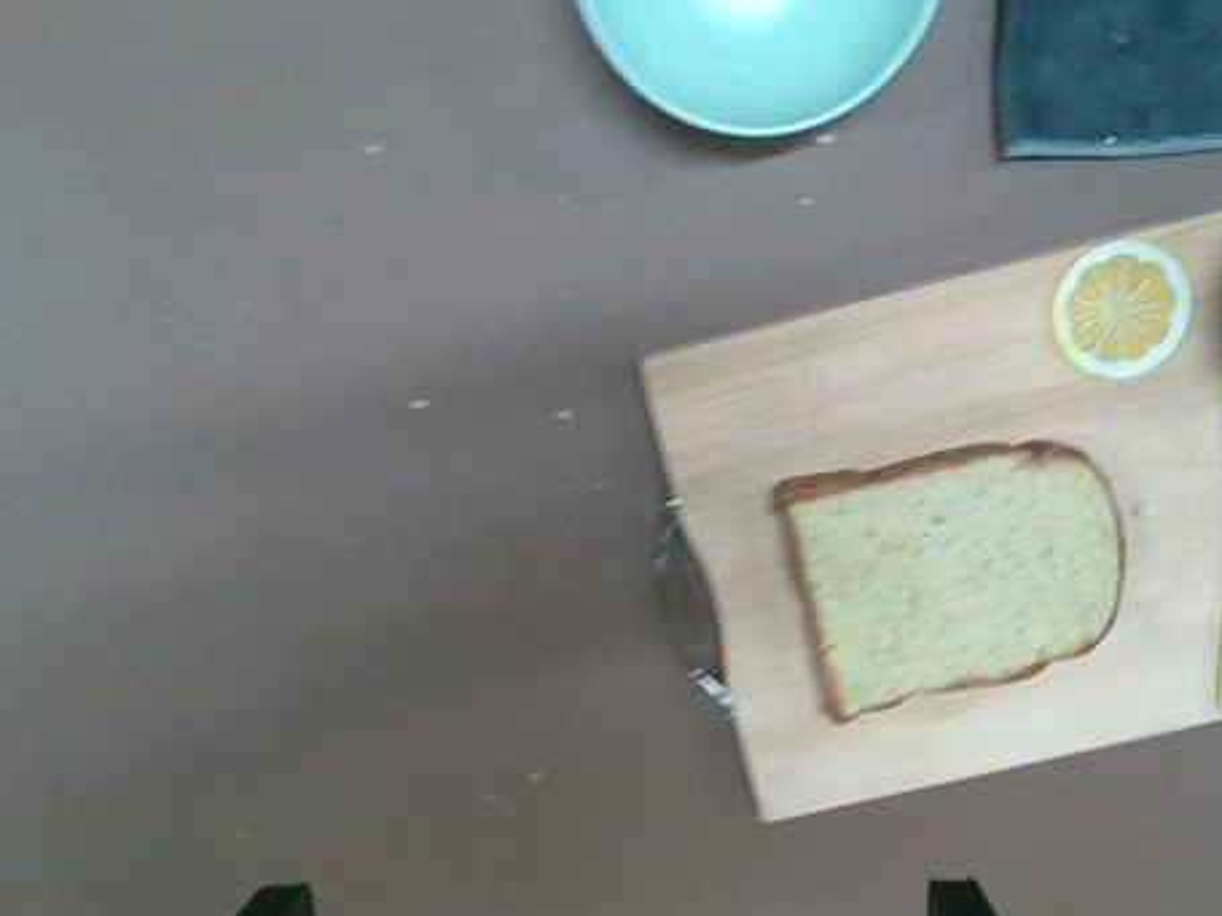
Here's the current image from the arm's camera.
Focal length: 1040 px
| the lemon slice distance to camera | 44.2 cm |
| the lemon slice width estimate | 5.9 cm |
